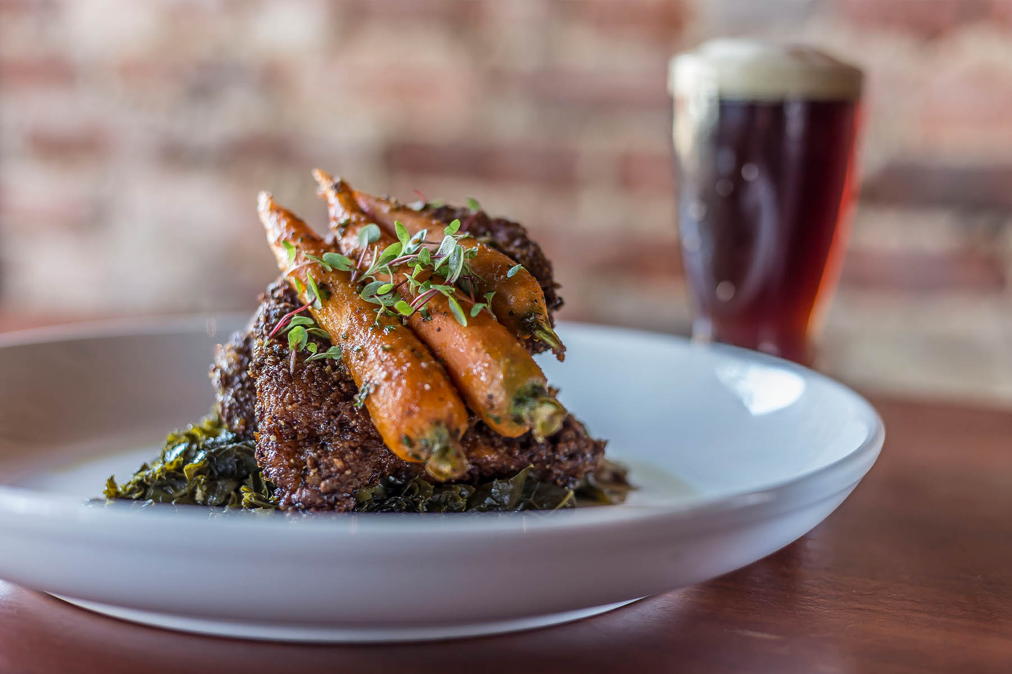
* **depth of the beer glass:** 59.4 cm.
* **distance from the glazed carrot @ 375,352 to the braised meat @ 342,429:** 2.6 cm.
* **pixel 346,296 / the beer glass @ 763,189 distance:** 22.9 cm.
* **nearer of pixel 826,145 and the glazed carrot @ 375,352:** The glazed carrot @ 375,352.
* **distance from camera to the braised meat @ 342,429:** 41.9 cm.
* **dist pixel 400,312 to pixel 826,145:** 25.1 cm.
* **viewer distance to pixel 376,485:** 42.3 cm.
* **pixel 400,312 observed depth:** 41.3 cm.
